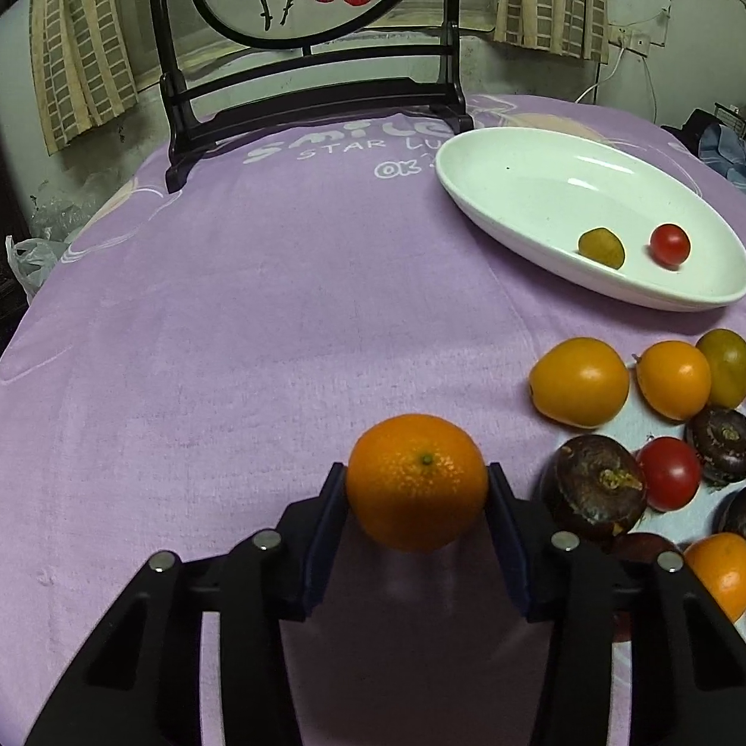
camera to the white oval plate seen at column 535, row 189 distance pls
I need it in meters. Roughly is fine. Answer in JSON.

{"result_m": 0.26}

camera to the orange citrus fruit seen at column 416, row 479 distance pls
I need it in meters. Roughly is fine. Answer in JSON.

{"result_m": 0.10}

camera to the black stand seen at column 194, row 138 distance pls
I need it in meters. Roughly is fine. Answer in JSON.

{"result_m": 0.32}

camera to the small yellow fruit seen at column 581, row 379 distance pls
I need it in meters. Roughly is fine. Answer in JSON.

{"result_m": 0.13}

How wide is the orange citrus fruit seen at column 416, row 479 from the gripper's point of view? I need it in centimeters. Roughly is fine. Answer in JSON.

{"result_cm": 4}

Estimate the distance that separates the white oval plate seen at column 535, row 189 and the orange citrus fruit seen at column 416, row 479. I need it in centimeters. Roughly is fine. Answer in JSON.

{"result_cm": 26}

